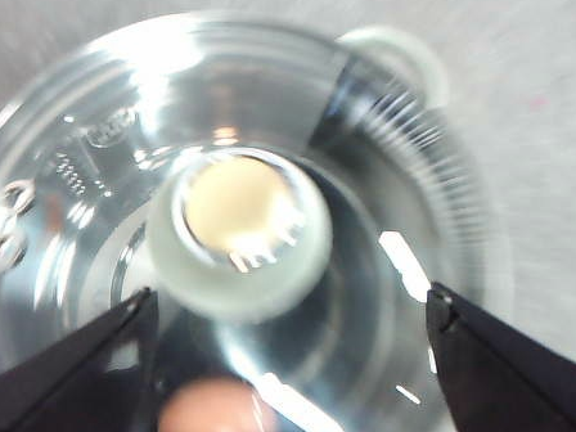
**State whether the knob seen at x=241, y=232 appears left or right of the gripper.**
left

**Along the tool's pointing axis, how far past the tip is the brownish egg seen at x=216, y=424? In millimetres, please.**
approximately 110 millimetres

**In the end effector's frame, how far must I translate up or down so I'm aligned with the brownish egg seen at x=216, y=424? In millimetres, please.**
down by 135 millimetres

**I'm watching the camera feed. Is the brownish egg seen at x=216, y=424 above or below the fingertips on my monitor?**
below

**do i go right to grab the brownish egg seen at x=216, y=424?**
nope

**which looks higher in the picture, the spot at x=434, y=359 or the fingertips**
the fingertips

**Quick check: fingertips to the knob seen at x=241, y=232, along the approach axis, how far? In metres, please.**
approximately 0.08 metres

